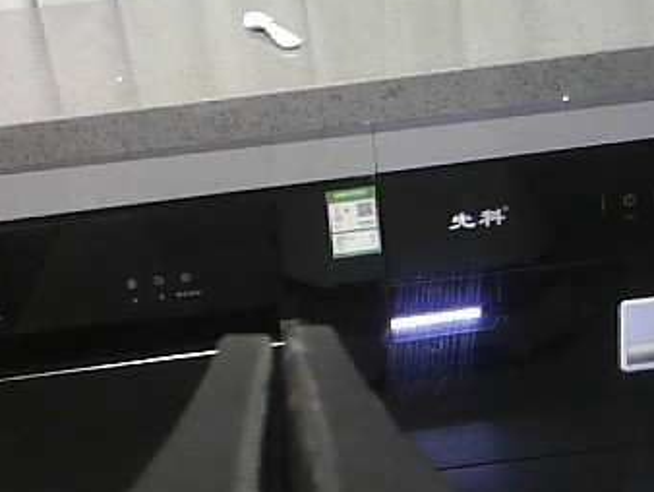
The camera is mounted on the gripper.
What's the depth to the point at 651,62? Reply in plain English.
The point at 651,62 appears at a camera distance of 0.801 metres.
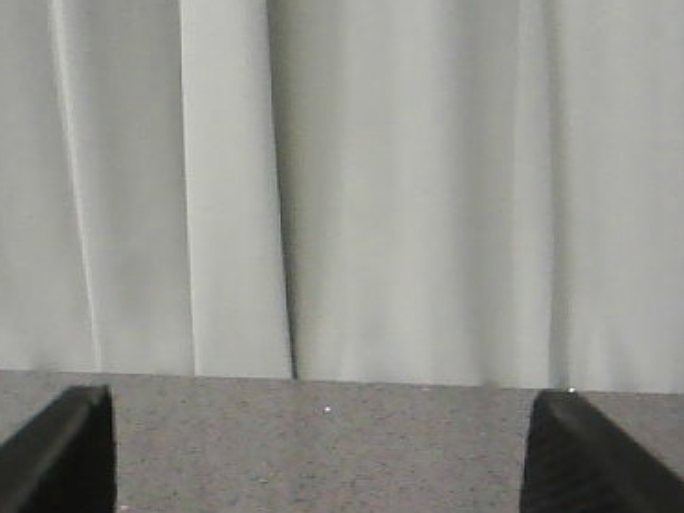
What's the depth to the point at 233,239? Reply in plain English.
The point at 233,239 appears at a camera distance of 0.805 metres.
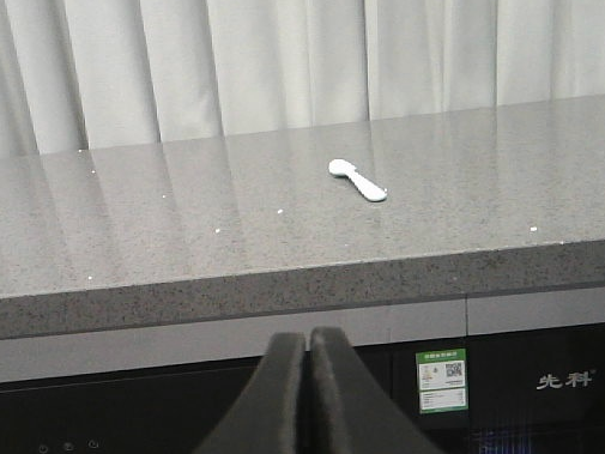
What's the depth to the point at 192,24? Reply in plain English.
The point at 192,24 appears at a camera distance of 1.048 metres.
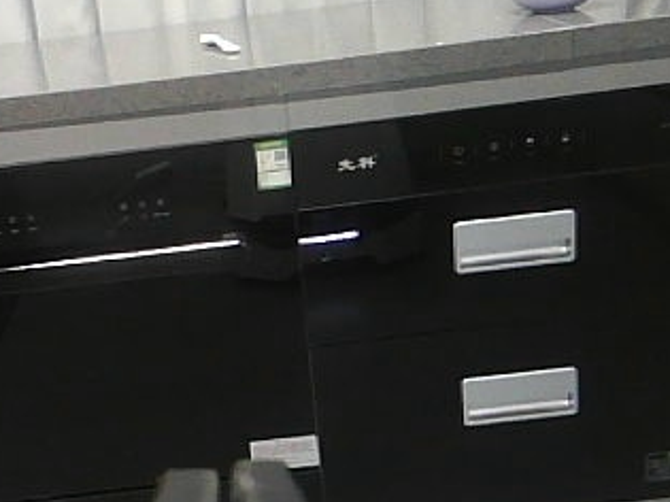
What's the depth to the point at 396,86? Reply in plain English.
The point at 396,86 appears at a camera distance of 1.385 metres.
